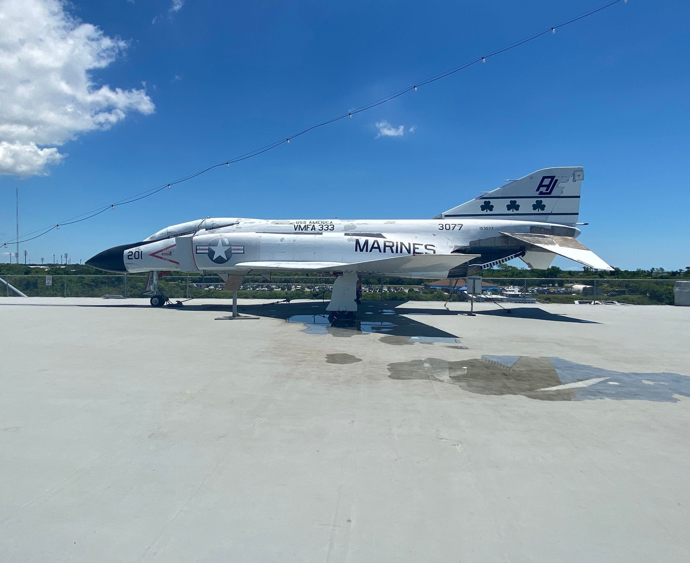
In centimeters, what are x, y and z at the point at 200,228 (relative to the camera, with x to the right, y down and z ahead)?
(-622, -228, 1655)

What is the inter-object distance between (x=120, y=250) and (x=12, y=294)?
11.8 m

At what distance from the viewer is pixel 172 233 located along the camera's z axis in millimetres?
16516

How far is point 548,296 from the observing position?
2089 centimetres

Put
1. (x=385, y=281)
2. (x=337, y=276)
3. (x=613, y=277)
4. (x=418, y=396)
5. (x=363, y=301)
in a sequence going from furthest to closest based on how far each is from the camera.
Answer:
(x=385, y=281) → (x=613, y=277) → (x=363, y=301) → (x=337, y=276) → (x=418, y=396)

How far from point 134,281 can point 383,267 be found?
55.9 feet

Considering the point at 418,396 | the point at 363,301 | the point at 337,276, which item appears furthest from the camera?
the point at 363,301

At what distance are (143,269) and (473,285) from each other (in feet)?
46.0

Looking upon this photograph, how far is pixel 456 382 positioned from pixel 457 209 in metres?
11.7

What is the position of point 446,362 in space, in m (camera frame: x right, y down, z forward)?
(1.91, 1.52, 7.21)

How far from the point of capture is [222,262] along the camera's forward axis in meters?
15.3

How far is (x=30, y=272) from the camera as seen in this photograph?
102ft

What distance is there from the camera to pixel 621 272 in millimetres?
31250

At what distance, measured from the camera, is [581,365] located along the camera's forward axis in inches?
284

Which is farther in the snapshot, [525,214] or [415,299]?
[415,299]

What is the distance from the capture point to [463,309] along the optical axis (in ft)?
55.6

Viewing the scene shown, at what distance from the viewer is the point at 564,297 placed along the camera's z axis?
20.8 m

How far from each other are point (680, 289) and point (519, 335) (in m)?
14.5

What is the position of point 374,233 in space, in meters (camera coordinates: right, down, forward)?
(1.17, -1.91, 15.48)

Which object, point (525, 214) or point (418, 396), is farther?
point (525, 214)

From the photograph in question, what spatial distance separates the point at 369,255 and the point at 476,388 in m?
9.59

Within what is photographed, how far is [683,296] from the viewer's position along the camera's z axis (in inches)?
746

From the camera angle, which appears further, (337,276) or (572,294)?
(572,294)
